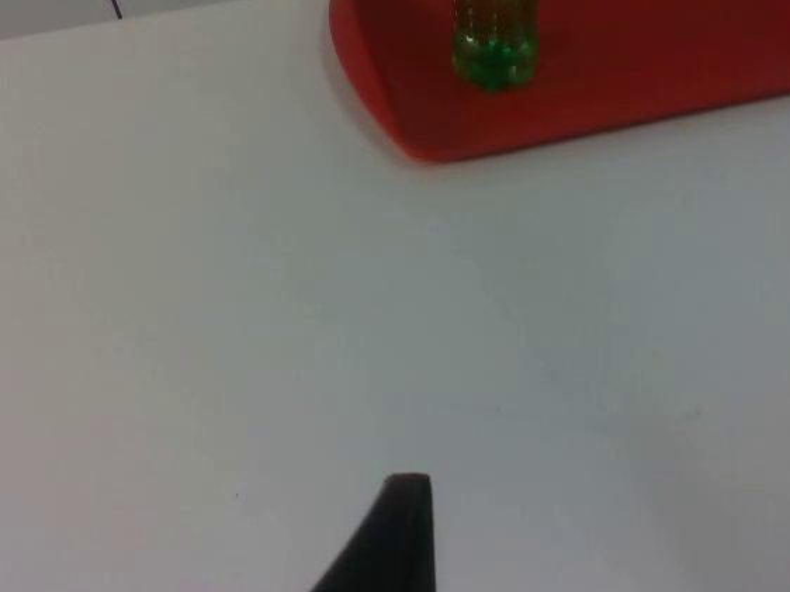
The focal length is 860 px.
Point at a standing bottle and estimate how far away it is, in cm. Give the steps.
Position in the image: (492, 27)
Edge pixels: (453, 16), (537, 16)
Apparent size = 537 - 453 = 84 px
Real size ≈ 5.8 cm
Distance from the camera = focal length · real size / apparent size = 860 · 5.8 / 84 = 59.4 cm
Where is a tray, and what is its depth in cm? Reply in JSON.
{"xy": [661, 69], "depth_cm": 63.4}
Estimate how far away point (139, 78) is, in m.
0.650
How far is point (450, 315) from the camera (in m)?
0.501
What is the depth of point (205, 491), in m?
0.434
